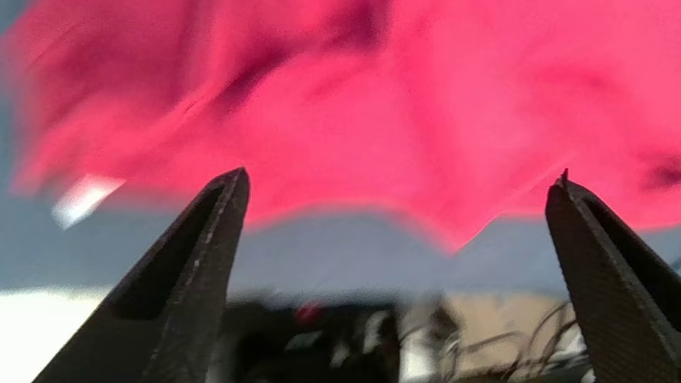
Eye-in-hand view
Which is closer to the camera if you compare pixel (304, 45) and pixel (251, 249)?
Pixel (304, 45).
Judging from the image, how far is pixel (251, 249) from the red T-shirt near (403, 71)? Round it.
About 12 cm.
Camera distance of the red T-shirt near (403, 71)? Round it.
About 22 cm.
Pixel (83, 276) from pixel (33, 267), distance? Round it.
About 2 cm.
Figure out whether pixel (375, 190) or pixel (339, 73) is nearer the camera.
Pixel (339, 73).
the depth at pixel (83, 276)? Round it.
About 22 cm.
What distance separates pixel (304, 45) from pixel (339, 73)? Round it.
About 2 cm.
